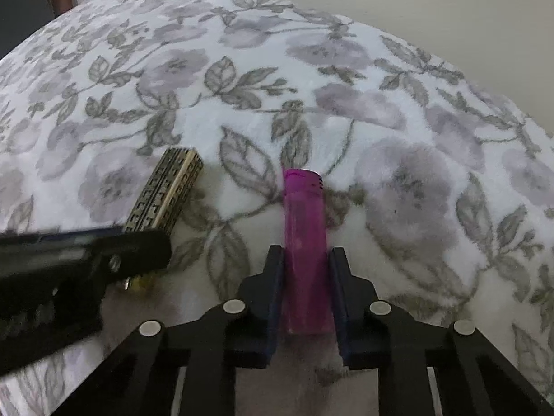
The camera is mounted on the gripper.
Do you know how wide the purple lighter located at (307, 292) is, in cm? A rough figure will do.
2 centimeters
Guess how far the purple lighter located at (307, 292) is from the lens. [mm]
108 millimeters
